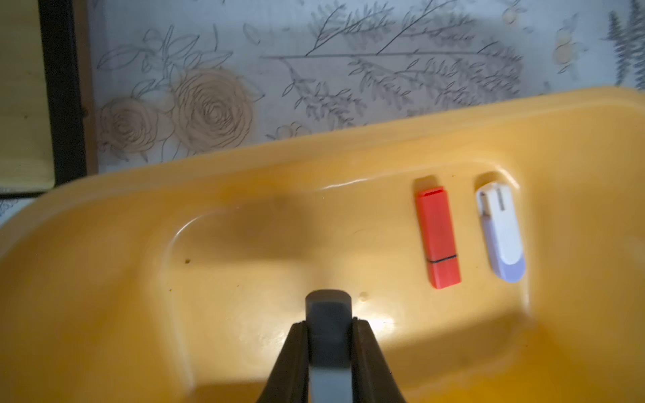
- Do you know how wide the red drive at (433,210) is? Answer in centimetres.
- 1.8 cm
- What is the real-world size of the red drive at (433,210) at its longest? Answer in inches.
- 2.1 in
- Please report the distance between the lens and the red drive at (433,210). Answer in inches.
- 4.9 in
